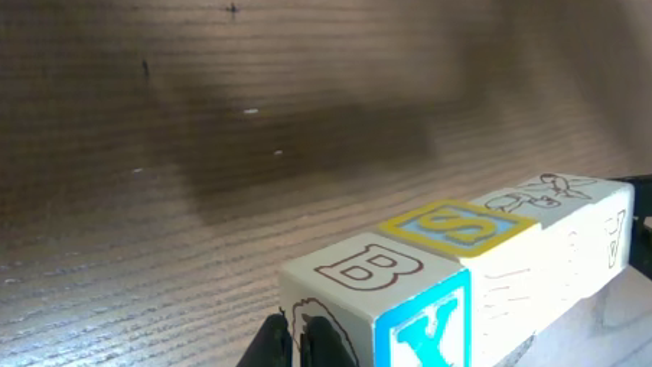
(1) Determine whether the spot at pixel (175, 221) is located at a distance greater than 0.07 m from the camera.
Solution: yes
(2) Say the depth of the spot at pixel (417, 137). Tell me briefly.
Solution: Close to 0.214 m.
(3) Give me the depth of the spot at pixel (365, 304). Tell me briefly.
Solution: Around 0.087 m.
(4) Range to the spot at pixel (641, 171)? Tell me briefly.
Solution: The depth is 0.359 m.
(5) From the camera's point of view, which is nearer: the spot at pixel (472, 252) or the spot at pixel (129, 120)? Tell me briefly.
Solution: I'd say the spot at pixel (472, 252).
